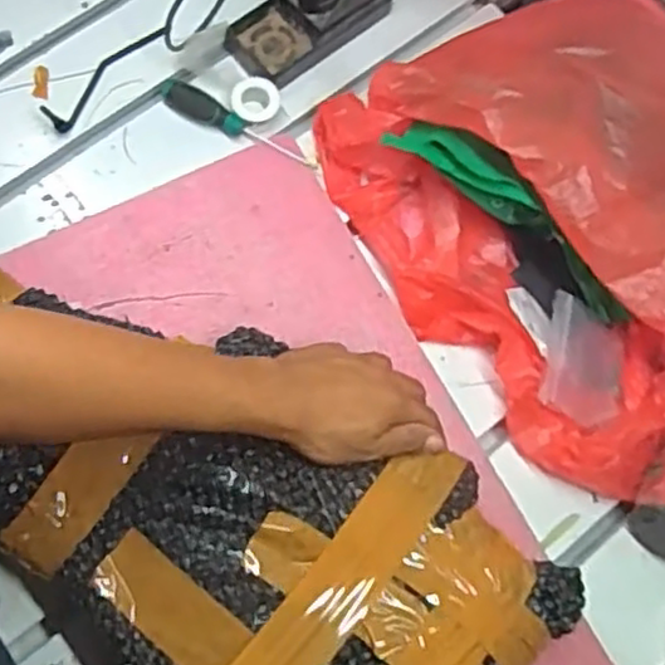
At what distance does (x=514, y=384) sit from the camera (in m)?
0.660

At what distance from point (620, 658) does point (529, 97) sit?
42.7 centimetres

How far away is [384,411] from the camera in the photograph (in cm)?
58.5

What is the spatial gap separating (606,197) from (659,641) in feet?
1.121

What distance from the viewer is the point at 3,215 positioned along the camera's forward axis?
652mm

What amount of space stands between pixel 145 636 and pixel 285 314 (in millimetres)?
271

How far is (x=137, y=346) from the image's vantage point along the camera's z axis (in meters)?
0.464

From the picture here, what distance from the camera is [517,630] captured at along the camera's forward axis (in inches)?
22.45

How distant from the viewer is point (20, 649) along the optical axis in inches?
23.10

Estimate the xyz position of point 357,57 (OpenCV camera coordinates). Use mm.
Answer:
(21, -264, 770)

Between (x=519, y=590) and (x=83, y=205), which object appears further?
(x=83, y=205)

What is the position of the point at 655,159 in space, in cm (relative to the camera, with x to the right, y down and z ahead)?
(21.5, -12.1, 59.4)

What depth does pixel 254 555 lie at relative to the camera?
1.798 feet

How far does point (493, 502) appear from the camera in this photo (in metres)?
0.683

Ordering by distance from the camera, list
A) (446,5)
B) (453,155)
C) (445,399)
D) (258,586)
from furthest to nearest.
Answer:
(446,5) > (445,399) > (453,155) > (258,586)

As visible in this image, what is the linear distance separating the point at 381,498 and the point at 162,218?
28.9cm

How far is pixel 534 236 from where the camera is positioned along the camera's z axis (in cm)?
71.7

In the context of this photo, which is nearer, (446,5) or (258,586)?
(258,586)

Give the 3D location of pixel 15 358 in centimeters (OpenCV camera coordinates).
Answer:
(-16.1, 1.4, 39.0)

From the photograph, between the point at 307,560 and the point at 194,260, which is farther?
the point at 194,260

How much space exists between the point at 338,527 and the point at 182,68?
0.426 metres

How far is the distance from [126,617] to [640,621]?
39.8 centimetres

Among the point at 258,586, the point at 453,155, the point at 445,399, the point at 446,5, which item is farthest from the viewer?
the point at 446,5
